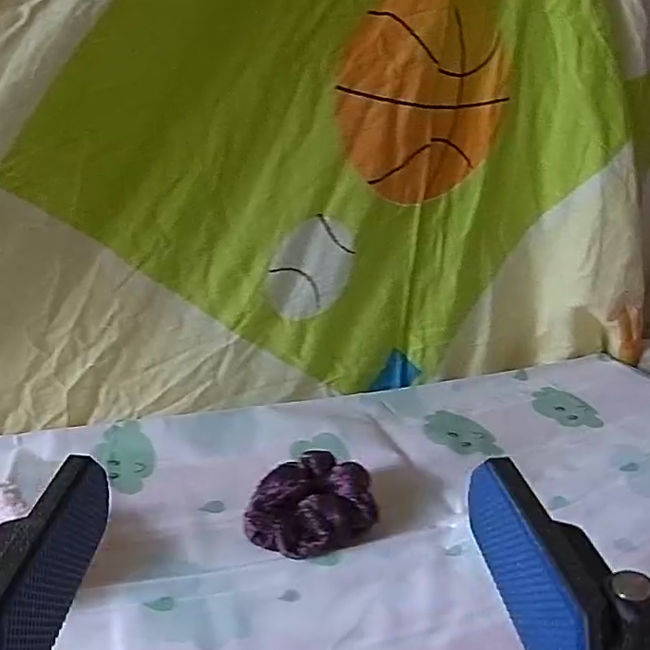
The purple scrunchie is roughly 0.07 meters across.
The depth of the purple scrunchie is 0.27 meters.
